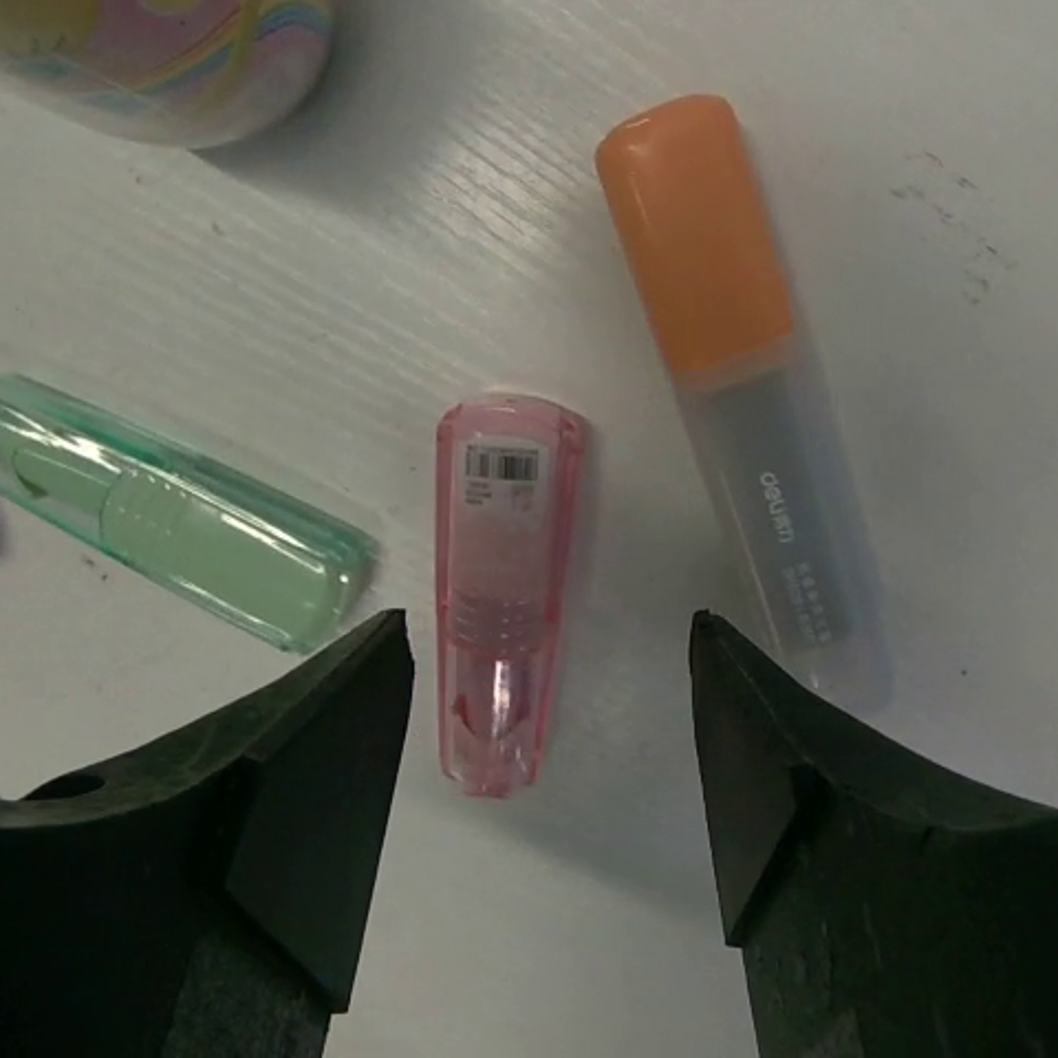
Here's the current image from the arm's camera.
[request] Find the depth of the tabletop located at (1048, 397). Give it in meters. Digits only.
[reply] 0.161
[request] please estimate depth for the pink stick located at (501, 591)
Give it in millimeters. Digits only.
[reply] 165
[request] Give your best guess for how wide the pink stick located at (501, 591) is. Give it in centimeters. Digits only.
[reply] 2.5
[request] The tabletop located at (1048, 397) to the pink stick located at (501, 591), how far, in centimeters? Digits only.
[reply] 10.9
